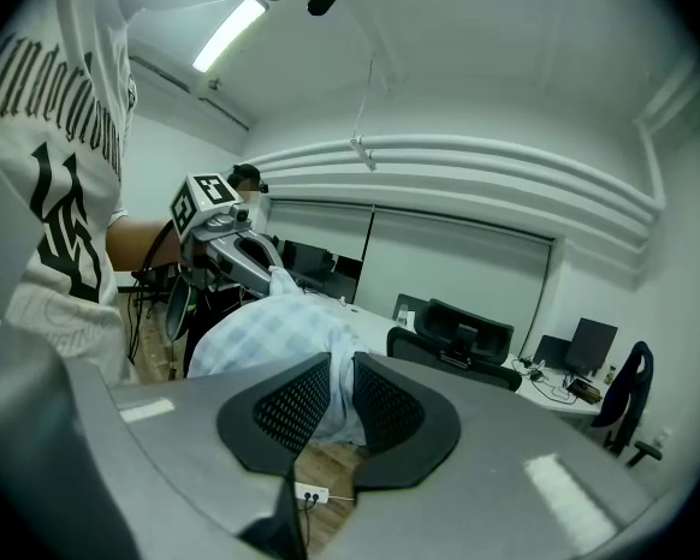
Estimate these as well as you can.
Query: In terms of distance from the camera, by what margin does the point at x=271, y=109 exceed the point at x=367, y=327?
Result: roughly 0.8 metres
Query: In terms of distance from the camera, by what margin does the point at x=289, y=204 exceed the point at x=500, y=286?
Result: roughly 1.1 metres
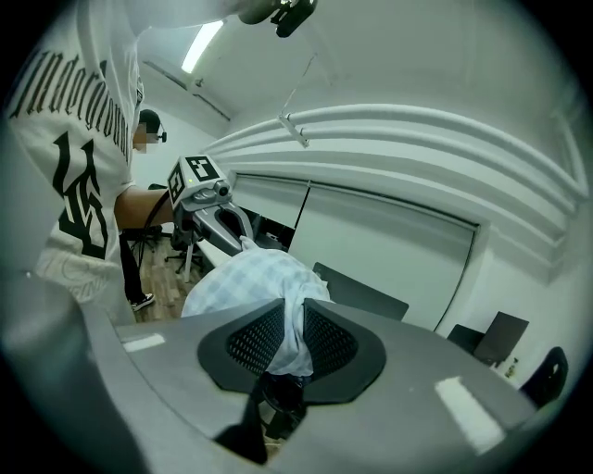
Query: In terms of distance from the camera, by what margin does the point at x=200, y=125 exceed the point at x=364, y=266?
Result: roughly 1.1 metres
Query: In terms of distance from the camera, by what margin does the point at x=181, y=151 exceed the point at x=304, y=144?
Result: roughly 1.0 metres
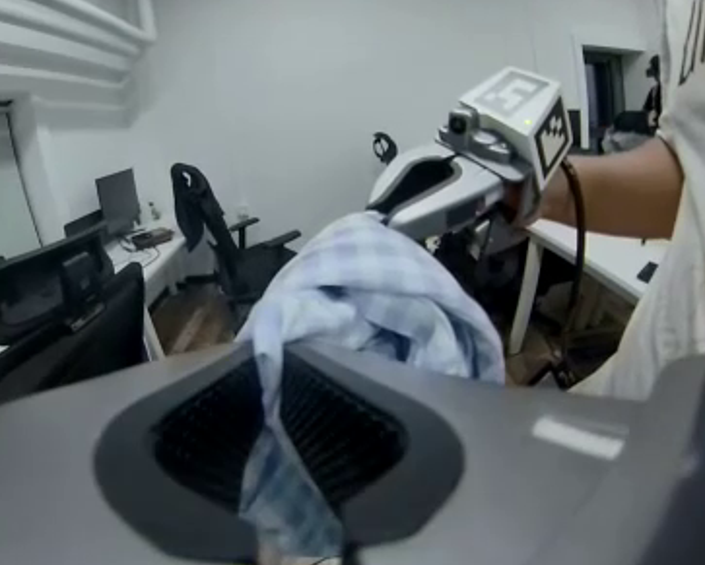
Query: In terms of distance from the camera, by what margin does the point at x=117, y=158 exceed the point at x=131, y=334?
Result: roughly 0.9 metres
Query: In terms of distance from the camera, by what margin does the point at x=354, y=92 exceed the point at x=502, y=284?
Result: roughly 0.3 metres
